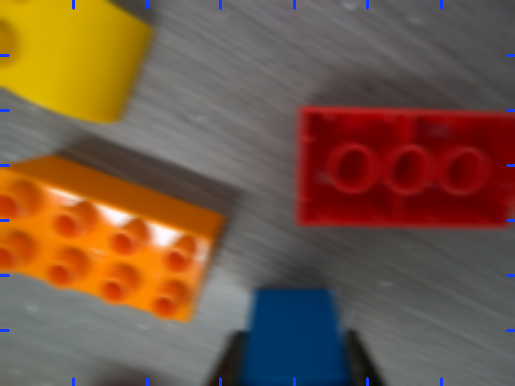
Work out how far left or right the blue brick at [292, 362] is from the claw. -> left 0.002 m
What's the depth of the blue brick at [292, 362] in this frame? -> about 0.080 m
